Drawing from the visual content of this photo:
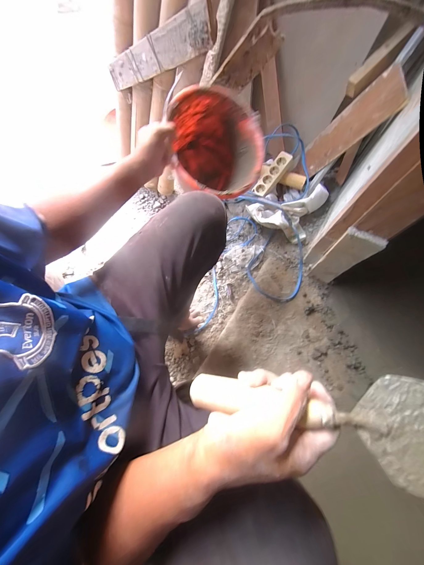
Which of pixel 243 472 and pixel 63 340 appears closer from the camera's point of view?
pixel 243 472

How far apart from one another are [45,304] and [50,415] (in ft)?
0.358

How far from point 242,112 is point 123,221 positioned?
0.730m

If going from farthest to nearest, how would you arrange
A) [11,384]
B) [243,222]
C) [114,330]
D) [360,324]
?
[243,222] → [360,324] → [114,330] → [11,384]

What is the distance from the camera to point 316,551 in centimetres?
20.8

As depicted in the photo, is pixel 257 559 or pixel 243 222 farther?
pixel 243 222

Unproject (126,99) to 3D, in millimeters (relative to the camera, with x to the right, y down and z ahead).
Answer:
(-295, -636, 748)

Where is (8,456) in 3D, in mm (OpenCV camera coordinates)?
(-156, 133, 165)

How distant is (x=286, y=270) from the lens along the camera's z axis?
835 mm

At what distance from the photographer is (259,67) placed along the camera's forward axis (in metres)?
0.650

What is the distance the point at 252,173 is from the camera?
0.532 meters

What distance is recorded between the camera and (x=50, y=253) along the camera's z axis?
373 mm

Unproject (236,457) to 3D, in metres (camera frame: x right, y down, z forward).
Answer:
(0.021, 0.147, 0.180)

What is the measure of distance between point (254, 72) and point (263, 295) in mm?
712

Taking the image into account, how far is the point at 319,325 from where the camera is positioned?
0.766 metres

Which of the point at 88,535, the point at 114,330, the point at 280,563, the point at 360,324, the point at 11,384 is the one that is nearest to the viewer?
the point at 11,384

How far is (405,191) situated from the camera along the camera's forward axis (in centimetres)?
42.4

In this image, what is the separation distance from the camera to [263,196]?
842 millimetres

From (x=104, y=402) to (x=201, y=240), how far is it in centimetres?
30.7

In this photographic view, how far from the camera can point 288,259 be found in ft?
2.744

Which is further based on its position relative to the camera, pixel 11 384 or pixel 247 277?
pixel 247 277

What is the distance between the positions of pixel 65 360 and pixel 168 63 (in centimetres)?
78.9

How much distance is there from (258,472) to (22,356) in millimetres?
228
